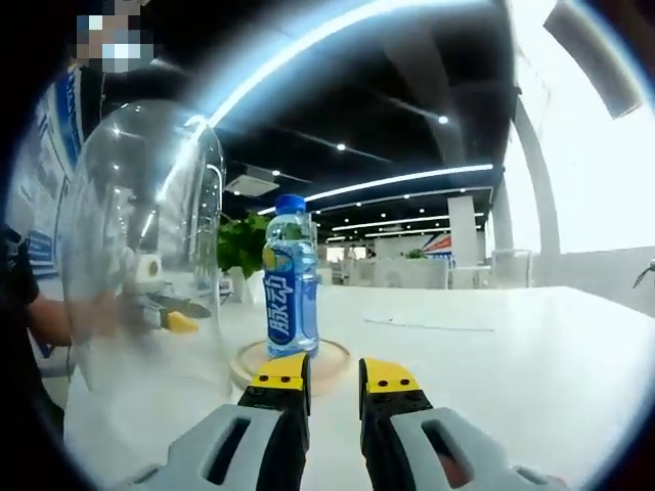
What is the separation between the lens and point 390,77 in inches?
70.89

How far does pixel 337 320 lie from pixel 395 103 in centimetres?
278.5

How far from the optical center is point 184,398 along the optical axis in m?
0.14

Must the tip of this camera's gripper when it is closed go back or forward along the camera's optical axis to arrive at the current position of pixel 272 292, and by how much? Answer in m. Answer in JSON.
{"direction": "forward", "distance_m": 0.114}

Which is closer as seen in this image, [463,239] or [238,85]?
[238,85]

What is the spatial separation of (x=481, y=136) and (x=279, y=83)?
299.0cm

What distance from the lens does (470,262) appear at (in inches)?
168.17

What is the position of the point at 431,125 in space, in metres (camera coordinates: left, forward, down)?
(-1.367, 2.523, -1.820)

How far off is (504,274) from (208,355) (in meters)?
2.29

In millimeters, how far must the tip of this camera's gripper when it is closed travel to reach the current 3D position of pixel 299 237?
152

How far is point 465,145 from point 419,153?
84.3 cm

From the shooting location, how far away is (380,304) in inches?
27.18

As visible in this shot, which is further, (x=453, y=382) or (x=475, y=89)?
(x=475, y=89)

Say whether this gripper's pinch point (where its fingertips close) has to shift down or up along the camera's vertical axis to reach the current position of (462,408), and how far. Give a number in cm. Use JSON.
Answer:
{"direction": "down", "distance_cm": 8.6}

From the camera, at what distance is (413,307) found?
615 millimetres

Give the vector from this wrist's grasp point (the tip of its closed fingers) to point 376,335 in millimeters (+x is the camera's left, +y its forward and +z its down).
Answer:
(-64, 257, 102)

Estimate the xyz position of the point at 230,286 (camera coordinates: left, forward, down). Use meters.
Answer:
(0.453, 0.847, 0.152)

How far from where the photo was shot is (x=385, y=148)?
3.21 m

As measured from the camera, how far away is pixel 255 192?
13.921 feet

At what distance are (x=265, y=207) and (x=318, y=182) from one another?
150.1cm

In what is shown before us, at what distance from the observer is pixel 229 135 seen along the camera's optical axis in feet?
8.79

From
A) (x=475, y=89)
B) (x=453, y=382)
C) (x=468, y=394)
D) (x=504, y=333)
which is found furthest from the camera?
(x=475, y=89)

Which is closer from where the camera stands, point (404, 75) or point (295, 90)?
point (404, 75)

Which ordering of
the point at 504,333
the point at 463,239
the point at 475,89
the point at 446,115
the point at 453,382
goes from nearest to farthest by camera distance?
1. the point at 453,382
2. the point at 504,333
3. the point at 475,89
4. the point at 446,115
5. the point at 463,239

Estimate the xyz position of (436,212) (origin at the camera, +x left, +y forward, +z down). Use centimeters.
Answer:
(-242.6, 481.2, -95.5)

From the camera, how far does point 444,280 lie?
1.04 meters

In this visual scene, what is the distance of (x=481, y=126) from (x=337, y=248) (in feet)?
12.89
